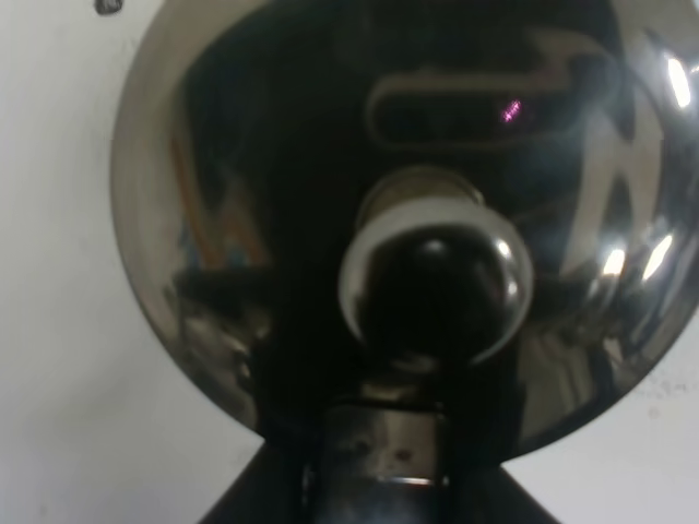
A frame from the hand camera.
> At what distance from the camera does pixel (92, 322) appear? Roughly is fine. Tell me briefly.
Estimated at 211 mm.
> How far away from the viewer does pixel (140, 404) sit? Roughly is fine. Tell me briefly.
I'd say 211 mm.
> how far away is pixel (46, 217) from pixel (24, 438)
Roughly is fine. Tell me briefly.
My estimate is 70 mm.
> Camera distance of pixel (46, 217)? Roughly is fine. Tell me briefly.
I'd say 209 mm.
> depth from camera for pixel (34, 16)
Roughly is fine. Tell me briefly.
It's roughly 205 mm from the lens.
